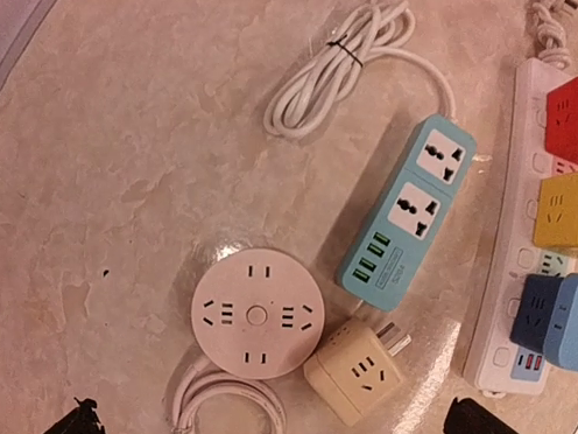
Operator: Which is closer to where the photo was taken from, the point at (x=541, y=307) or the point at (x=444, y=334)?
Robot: The point at (x=541, y=307).
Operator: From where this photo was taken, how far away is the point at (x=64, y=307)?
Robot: 0.326 m.
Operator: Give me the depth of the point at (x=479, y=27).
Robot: 0.353 m.
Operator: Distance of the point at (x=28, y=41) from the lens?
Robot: 0.347 m.
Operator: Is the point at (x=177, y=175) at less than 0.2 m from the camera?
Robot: No.
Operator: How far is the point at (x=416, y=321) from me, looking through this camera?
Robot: 0.330 m.
